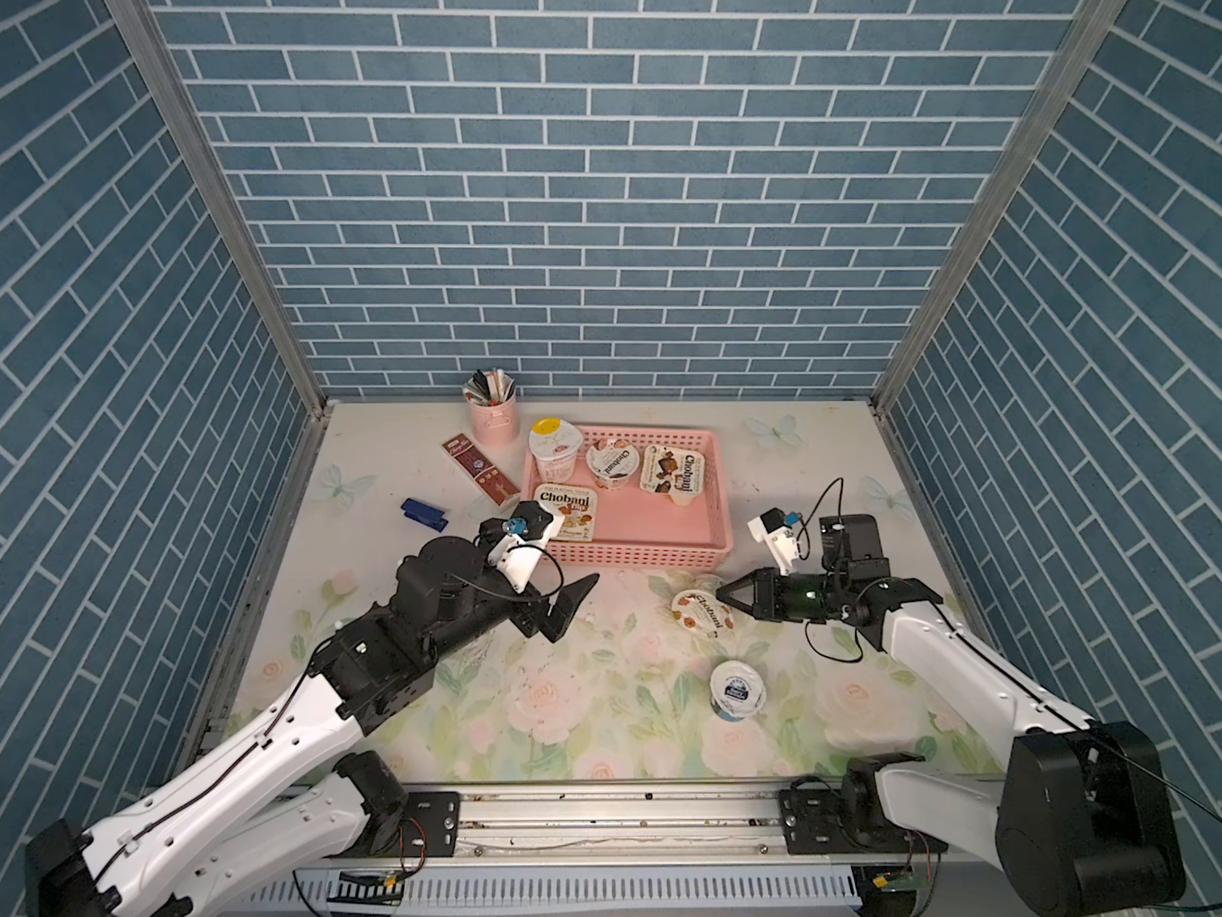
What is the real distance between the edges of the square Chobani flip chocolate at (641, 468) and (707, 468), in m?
0.12
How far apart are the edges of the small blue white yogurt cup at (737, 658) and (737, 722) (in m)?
0.08
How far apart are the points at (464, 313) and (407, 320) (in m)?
0.11
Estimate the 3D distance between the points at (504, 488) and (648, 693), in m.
0.43
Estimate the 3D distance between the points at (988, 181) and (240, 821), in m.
1.22
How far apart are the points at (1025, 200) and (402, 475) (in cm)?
110.0
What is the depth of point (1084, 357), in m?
0.78
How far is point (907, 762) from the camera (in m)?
0.66
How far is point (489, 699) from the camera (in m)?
0.86
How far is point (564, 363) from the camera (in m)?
1.20
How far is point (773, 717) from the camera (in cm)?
84.3
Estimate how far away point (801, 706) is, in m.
0.85
